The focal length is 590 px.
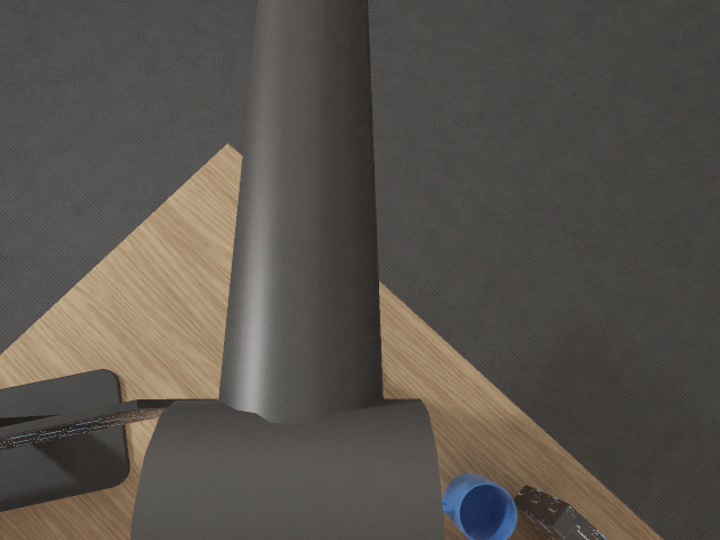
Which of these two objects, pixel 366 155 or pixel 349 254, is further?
pixel 366 155

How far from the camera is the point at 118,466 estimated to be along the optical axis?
2.762 feet

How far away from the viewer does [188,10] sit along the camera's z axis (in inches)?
80.22

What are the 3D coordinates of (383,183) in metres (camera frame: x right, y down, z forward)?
(0.076, -0.283, 1.932)

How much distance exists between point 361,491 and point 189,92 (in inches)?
78.20

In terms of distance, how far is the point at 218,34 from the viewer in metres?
2.023

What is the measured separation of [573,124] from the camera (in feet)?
6.588

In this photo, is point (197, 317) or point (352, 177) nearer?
point (352, 177)

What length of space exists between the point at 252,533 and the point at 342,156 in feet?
0.543

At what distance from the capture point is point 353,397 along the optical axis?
22.2 cm

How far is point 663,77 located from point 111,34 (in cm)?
191.7

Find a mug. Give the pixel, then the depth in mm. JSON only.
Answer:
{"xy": [479, 507], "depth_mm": 857}

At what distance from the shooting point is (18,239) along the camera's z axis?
1.840 meters

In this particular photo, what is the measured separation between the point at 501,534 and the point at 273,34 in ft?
2.315

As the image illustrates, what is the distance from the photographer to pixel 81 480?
2.742 feet

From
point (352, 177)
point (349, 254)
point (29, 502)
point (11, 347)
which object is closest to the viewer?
point (349, 254)

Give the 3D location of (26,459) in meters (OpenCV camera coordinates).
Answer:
(-0.476, 0.271, 0.839)

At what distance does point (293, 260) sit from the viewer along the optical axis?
0.242 metres
